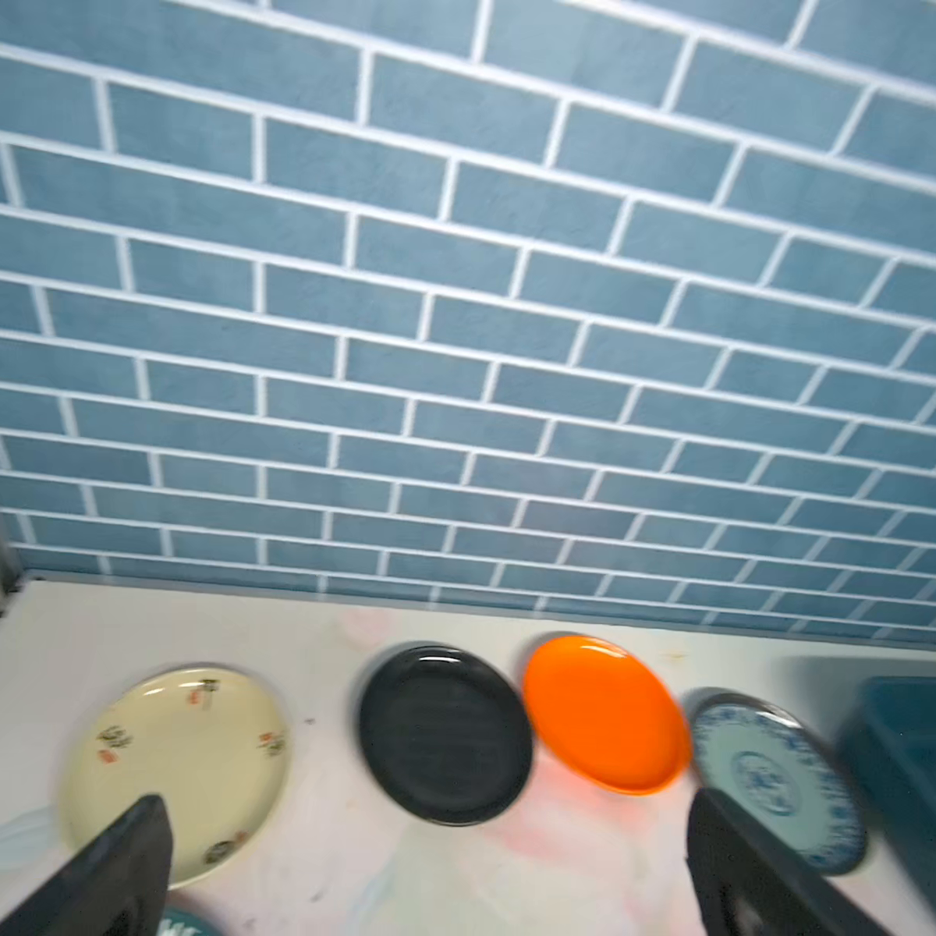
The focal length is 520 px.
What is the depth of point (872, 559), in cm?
59.4
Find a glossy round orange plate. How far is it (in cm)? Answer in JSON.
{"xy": [604, 713], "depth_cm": 49.0}
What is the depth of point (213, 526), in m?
0.51
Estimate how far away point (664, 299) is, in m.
0.41
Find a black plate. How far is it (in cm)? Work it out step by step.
Location: (443, 723)
Edges: (377, 671), (512, 800)
Apparent size = sqrt((512 - 377)^2 + (800 - 671)^2) = 187 px
Actual size ≈ 14.6 cm
Distance = focal length * actual size / apparent size = 520 * 14.6 / 187 = 40.6 cm
